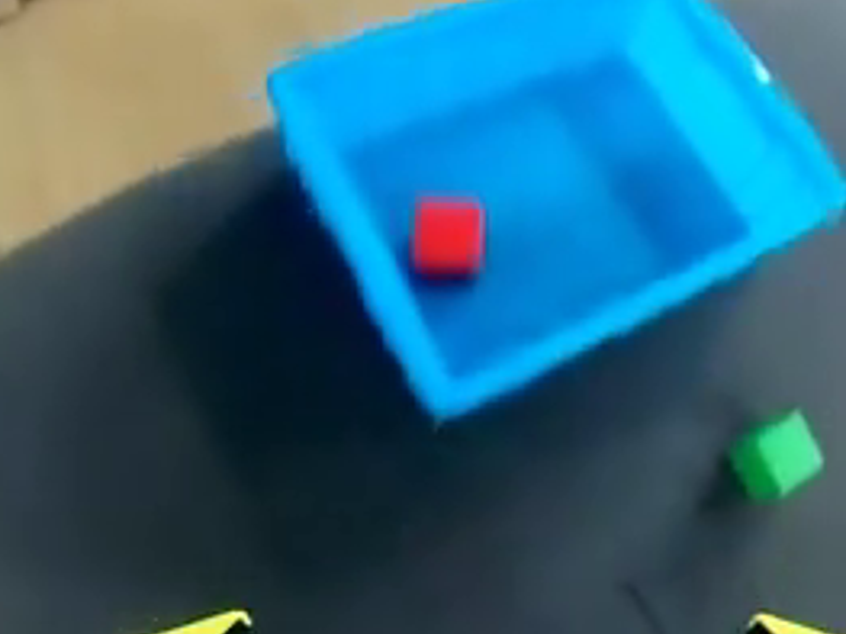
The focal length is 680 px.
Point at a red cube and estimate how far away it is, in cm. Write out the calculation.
Position in the image: (448, 239)
Edge pixels: (448, 197), (448, 278)
Apparent size = 278 − 197 = 81 px
True size ≈ 3.7 cm
Depth = focal length × true size ÷ apparent size = 680 × 3.7 ÷ 81 = 31.1 cm
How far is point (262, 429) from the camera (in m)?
0.293
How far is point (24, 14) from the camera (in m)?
1.114
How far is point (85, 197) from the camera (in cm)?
103.8
